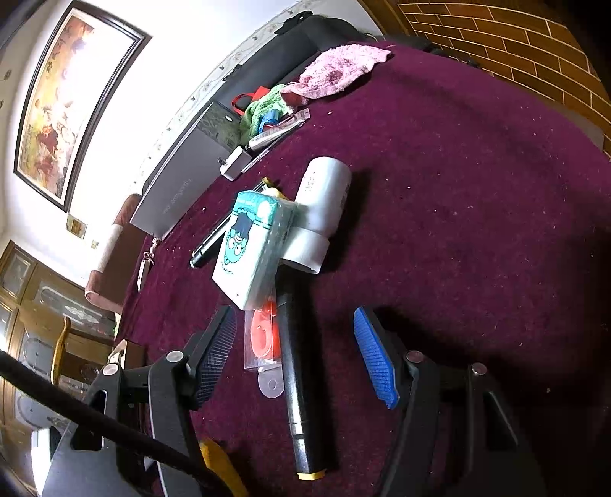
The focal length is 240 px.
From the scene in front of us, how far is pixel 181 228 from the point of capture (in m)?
0.43

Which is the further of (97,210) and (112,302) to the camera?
(97,210)

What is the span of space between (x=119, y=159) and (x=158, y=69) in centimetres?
79.7

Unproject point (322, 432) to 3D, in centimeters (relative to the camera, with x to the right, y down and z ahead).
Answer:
(1.6, 10.0, 10.1)

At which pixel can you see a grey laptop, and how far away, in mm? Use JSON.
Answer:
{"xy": [183, 184], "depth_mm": 398}

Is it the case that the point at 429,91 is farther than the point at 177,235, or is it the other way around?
the point at 177,235

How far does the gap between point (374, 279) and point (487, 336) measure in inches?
2.83

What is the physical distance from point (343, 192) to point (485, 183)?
0.316 ft

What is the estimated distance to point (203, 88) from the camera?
120.8cm

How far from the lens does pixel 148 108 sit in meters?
1.20

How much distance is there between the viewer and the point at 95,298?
42.50 inches

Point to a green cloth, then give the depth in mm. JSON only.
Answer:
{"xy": [264, 111], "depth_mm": 372}

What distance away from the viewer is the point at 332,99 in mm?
269

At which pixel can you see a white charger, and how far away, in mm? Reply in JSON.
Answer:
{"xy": [235, 164], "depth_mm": 331}

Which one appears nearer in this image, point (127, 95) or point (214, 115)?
point (214, 115)

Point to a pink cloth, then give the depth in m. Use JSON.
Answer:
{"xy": [336, 69], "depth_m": 0.241}

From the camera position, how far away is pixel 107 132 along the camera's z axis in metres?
1.21

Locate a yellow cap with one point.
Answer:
(311, 476)

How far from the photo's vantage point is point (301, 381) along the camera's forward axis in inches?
4.61

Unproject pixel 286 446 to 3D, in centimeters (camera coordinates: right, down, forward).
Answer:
(-0.4, 12.0, 10.9)

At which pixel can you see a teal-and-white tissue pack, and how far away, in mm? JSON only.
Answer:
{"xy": [252, 249], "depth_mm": 141}

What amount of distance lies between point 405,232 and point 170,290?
344mm

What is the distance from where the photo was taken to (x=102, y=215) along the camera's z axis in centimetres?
174.3
